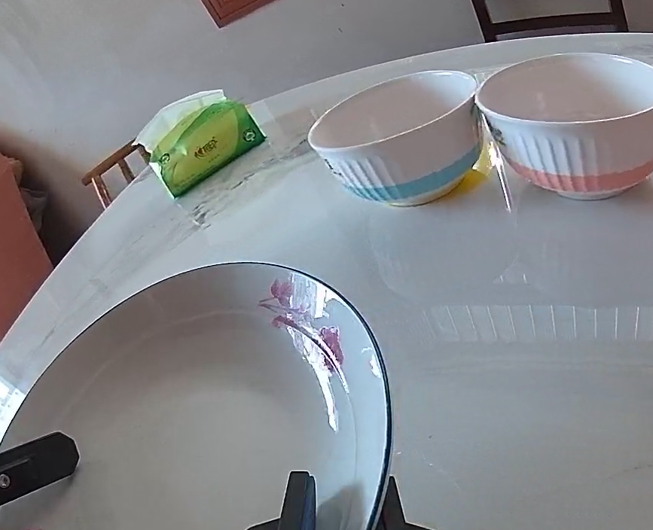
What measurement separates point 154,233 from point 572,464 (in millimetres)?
474

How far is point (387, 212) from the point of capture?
310 mm

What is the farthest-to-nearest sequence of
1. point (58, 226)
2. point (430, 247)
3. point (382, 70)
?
point (58, 226), point (382, 70), point (430, 247)

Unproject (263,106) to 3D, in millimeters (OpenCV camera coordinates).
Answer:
(-99, -256, 706)

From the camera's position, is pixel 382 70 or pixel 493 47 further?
pixel 382 70

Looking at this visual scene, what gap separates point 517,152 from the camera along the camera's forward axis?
0.226 meters

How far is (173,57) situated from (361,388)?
151.9cm

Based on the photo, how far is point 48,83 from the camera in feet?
5.203

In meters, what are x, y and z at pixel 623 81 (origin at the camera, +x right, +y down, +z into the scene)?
(0.176, -0.125, 0.228)

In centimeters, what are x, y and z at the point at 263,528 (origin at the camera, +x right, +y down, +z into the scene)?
(-1.4, 5.5, 8.7)

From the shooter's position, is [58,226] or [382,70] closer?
[382,70]

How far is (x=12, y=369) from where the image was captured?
1.513 feet

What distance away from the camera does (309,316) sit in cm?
15.8

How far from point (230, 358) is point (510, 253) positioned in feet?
0.496

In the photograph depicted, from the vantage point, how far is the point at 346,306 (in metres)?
0.146

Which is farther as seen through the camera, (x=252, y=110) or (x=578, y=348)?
(x=252, y=110)

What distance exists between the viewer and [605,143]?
0.187 metres

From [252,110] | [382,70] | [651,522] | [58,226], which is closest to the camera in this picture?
[651,522]

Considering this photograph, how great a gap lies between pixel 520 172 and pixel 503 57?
0.312 metres

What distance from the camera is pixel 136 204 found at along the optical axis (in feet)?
2.101

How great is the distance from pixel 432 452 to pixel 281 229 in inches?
9.02

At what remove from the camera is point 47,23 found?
1362mm

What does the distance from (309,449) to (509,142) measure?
18.4 cm
